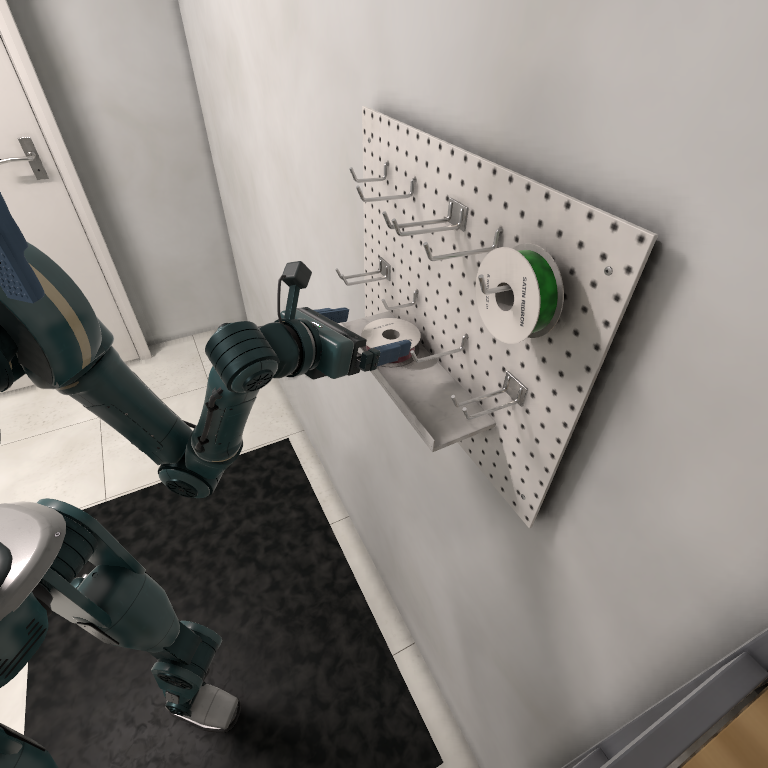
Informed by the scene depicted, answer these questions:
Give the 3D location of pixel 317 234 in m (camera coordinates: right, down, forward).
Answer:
(-0.159, -0.358, 1.087)

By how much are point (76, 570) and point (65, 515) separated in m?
0.09

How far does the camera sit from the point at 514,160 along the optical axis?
46.2 centimetres

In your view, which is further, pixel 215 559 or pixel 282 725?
pixel 215 559

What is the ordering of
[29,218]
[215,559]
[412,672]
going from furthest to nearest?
[29,218] > [215,559] > [412,672]

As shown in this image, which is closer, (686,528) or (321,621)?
(686,528)

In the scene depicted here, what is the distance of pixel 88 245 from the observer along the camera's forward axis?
2003 millimetres

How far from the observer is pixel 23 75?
1.59 m

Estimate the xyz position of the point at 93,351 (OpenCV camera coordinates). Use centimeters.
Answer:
(-32.7, -3.7, 51.1)

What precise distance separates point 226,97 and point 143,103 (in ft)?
2.11

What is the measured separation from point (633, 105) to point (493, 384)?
0.32 m

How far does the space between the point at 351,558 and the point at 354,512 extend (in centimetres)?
15.9

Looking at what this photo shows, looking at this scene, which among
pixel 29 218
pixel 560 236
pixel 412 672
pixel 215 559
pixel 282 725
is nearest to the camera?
pixel 560 236

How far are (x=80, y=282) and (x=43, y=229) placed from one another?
0.26 meters

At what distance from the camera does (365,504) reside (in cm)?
145.4

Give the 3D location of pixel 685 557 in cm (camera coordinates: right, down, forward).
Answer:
(27.9, 16.1, 42.0)

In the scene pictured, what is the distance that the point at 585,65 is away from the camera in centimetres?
36.5

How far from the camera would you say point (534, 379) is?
49.9 cm

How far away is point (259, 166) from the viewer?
138.6 centimetres

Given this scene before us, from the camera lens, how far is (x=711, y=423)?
360 millimetres

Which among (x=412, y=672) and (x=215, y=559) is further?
(x=215, y=559)

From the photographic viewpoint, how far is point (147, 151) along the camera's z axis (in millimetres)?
1986

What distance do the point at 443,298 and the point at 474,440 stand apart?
20.8 cm
